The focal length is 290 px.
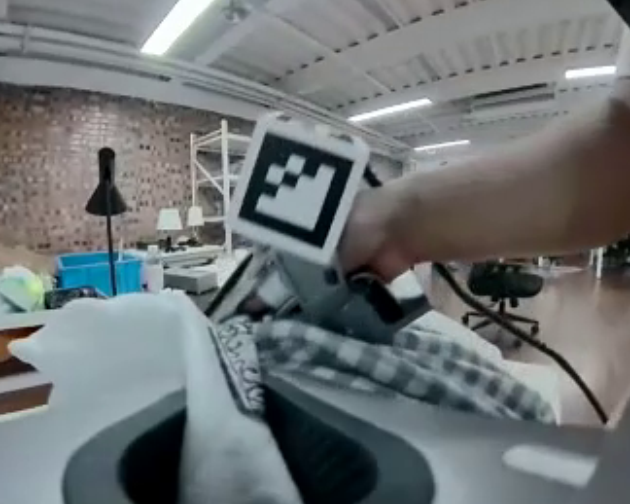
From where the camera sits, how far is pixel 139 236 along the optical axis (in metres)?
2.578

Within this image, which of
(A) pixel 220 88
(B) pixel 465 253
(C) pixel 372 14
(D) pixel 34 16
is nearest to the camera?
(B) pixel 465 253

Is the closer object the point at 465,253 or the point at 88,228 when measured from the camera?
the point at 465,253

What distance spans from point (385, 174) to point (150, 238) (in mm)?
4553

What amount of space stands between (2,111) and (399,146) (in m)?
6.111

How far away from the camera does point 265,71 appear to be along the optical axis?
3.388 metres

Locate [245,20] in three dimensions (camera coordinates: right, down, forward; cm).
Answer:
(-44.6, -184.3, 189.5)

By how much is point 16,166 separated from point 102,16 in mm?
1589

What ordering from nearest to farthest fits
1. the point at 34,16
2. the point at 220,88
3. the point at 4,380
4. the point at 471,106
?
1. the point at 4,380
2. the point at 34,16
3. the point at 220,88
4. the point at 471,106

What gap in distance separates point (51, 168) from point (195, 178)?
149.9cm

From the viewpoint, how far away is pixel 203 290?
1058mm

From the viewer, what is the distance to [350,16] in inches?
97.10

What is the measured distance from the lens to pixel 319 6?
2.252 m

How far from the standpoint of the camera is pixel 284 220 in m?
0.155

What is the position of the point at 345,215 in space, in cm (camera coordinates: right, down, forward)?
(1.6, -1.9, 15.4)

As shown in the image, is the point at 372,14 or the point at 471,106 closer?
the point at 372,14

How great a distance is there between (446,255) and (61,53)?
306.1cm

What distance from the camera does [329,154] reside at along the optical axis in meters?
0.149

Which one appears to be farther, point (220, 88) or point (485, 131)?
point (485, 131)

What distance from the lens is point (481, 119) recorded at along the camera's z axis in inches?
186.23

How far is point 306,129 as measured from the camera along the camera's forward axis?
0.484 ft

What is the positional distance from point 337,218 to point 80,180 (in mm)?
2915

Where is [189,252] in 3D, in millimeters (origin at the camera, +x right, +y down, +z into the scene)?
(-1017, 10, 2255)
